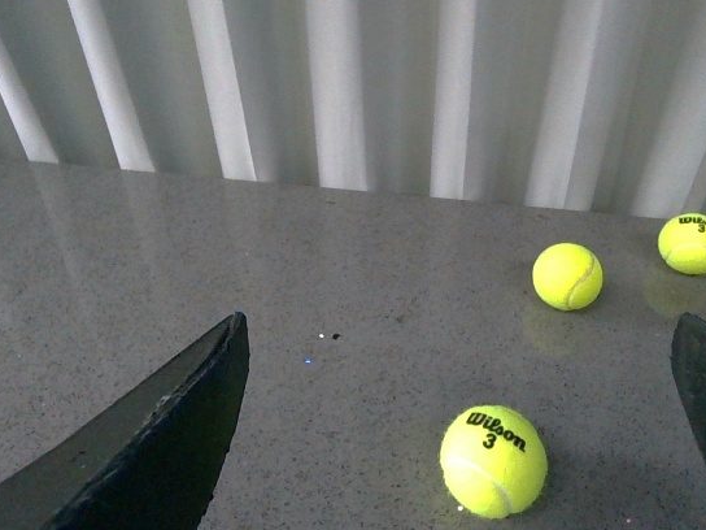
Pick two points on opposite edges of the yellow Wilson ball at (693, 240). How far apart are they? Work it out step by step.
True size ≈ 7.0 cm
Edges: (693, 213), (693, 274)
Size in the image = 274 - 213 = 61 px
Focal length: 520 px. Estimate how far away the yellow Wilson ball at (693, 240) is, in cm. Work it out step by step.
Distance = focal length × true size / size in the image = 520 × 7.0 / 61 = 59.7 cm
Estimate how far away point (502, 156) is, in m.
0.689
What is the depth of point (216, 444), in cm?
8.6
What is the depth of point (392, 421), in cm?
40.8
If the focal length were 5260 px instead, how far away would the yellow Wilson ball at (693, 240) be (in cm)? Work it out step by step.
Distance = focal length × true size / size in the image = 5260 × 7.0 / 61 = 603.6 cm
